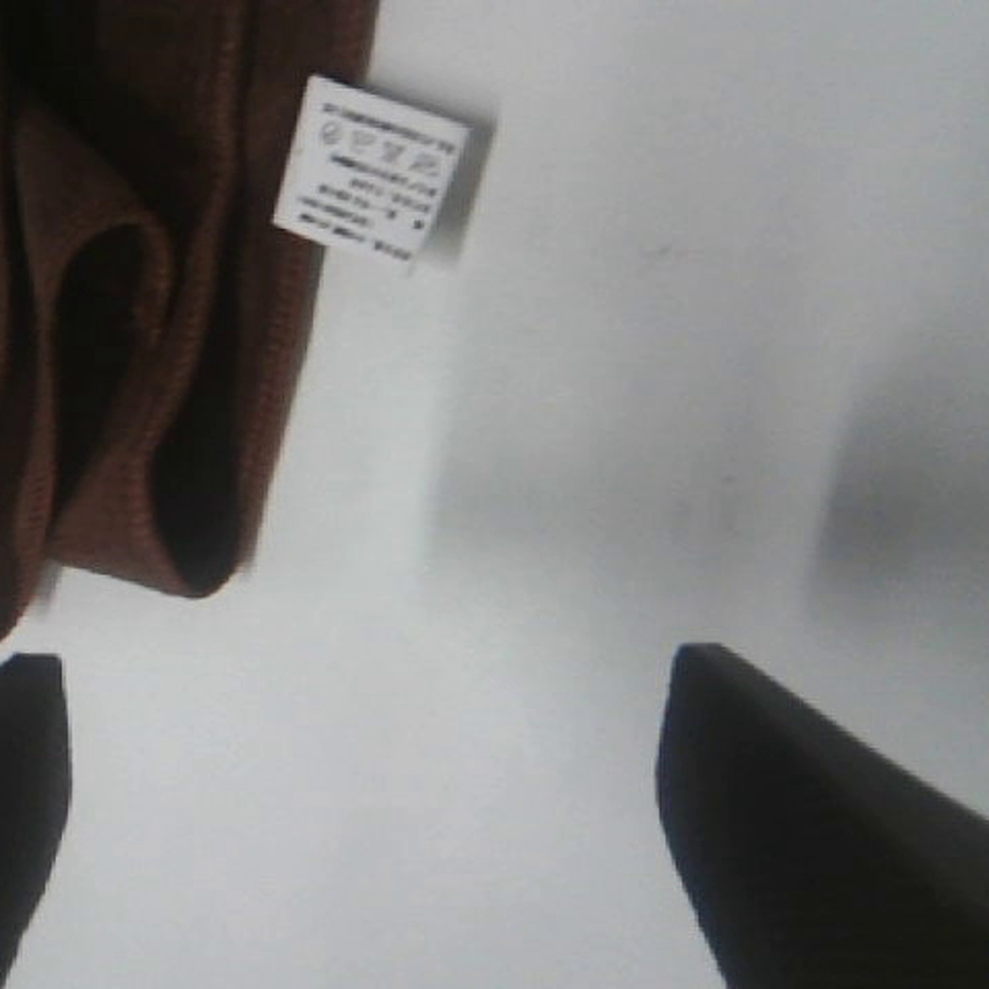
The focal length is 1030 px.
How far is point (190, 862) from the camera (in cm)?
22.1
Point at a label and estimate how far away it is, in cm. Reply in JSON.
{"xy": [373, 159], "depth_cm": 17.6}
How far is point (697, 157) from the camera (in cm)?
16.6
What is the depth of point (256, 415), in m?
0.197
